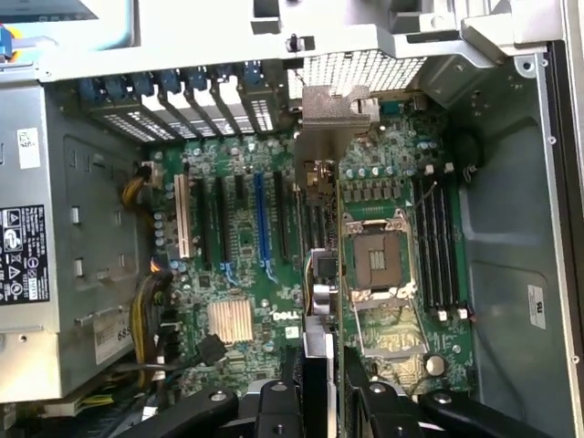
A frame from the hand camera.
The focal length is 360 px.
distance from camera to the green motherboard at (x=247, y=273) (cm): 37.8
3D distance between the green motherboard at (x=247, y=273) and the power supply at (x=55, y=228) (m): 0.186
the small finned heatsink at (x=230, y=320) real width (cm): 4.5
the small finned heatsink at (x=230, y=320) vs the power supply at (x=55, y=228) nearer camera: power supply
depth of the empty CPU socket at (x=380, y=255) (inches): 14.7
